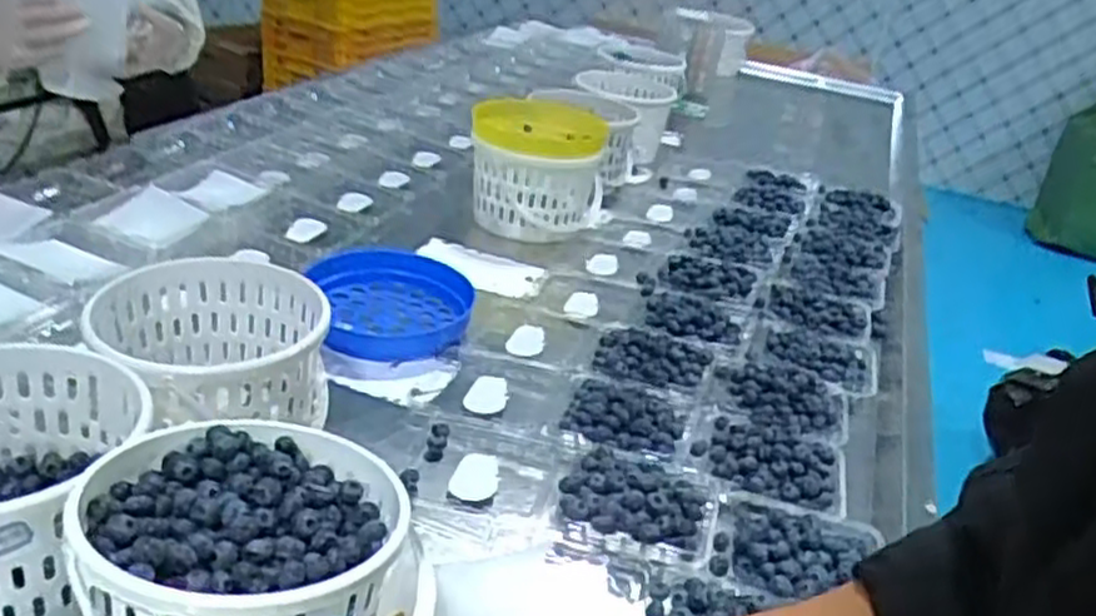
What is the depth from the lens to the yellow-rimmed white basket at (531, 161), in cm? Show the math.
Edge pixels: (539, 99), (539, 242)
Actual size across the line of sight: about 19.5 cm
Size in pixels = 242 - 99 = 143 px
Focal length: about 900 px
Distance from the camera = focal length * actual size / size in pixels = 900 * 19.5 / 143 = 122.7 cm
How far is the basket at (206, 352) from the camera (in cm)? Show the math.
Edge pixels: (80, 323), (331, 323)
Actual size across the line of sight: about 20.4 cm
Size in pixels = 331 - 80 = 251 px
Distance from the camera = focal length * actual size / size in pixels = 900 * 20.4 / 251 = 73.1 cm
